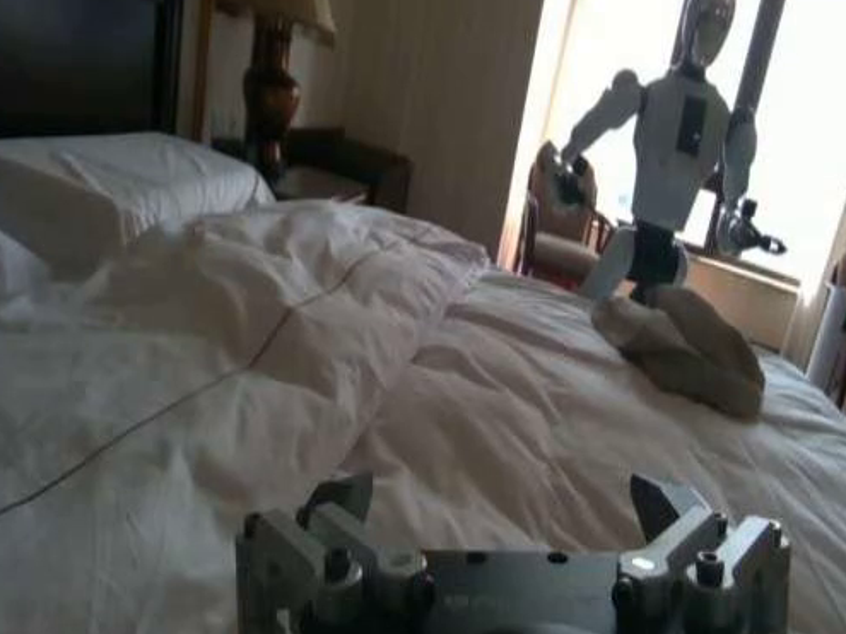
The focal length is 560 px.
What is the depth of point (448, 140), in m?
3.532
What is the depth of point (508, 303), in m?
1.458
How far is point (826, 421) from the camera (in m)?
1.326
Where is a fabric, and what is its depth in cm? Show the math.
Location: (679, 340)
Endpoints: (636, 302), (758, 412)
Size in pixels = sqrt((758 - 636)**2 + (412 - 302)**2) = 164 px
True size ~ 38.8 cm
Distance = focal length * true size / size in pixels = 560 * 38.8 / 164 = 132.5 cm
